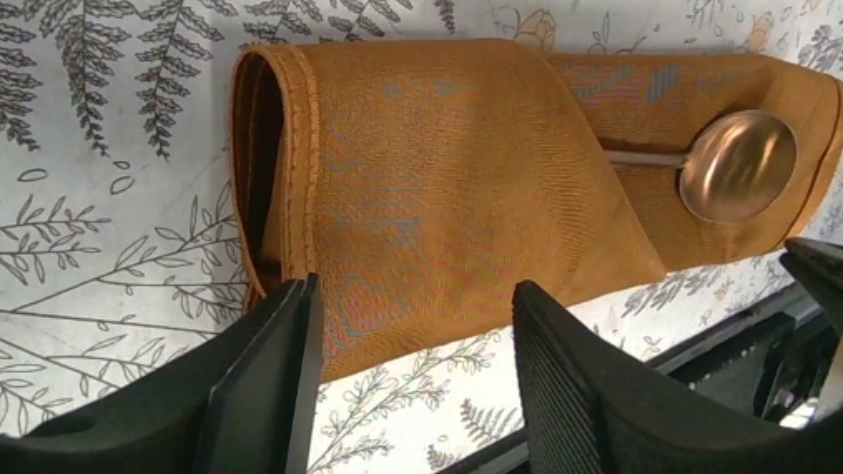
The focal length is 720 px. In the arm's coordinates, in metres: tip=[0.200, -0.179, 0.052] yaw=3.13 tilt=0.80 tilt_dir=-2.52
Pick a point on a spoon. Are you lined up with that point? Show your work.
Spoon: pixel (734, 168)
Spot straight below the gripper: (355, 250)
Error right in the image ≈ 0.176 m
Error up in the image ≈ -0.026 m (measured parallel to the ground, though from here the point appears above the landing spot)
Image right, in the arm's axes = (cos(yaw), sin(yaw)) = (cos(3.13), sin(3.13)) = (-1.000, 0.012)
Image up, in the arm's axes = (-sin(yaw), cos(yaw)) = (-0.012, -1.000)
Move = error right × image right + error up × image up = 0.176 × (-1.000, 0.012) + (-0.026) × (-0.012, -1.000) = (-0.176, 0.028) m
Goal = tip + move = (0.200, -0.179) + (-0.176, 0.028) = (0.024, -0.151) m
Length of the move = √((-0.176)² + 0.028²) = 0.178 m
Lined up (within 0.02 m)? 0.178 ≥ 0.02, so no
